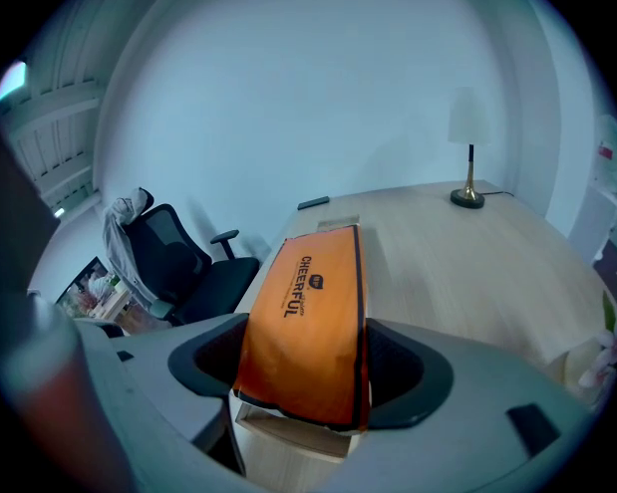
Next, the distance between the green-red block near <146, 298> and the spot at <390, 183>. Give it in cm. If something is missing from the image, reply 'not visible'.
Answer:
not visible
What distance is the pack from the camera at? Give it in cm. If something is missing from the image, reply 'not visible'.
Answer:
9.7 cm.
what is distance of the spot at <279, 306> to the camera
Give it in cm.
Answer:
10.4 cm.
